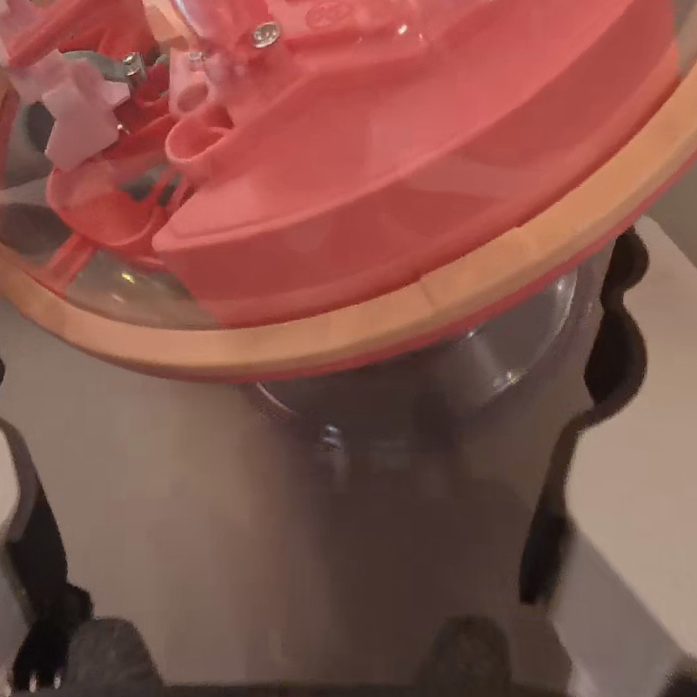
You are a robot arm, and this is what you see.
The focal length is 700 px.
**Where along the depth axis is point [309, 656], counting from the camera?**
16.6 cm

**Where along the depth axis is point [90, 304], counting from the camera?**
10.1 cm

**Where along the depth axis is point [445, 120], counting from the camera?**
7.9 cm

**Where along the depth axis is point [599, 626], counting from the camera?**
7.3 cm

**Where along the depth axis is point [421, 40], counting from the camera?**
7.8 cm

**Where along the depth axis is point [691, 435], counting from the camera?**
8.4 cm

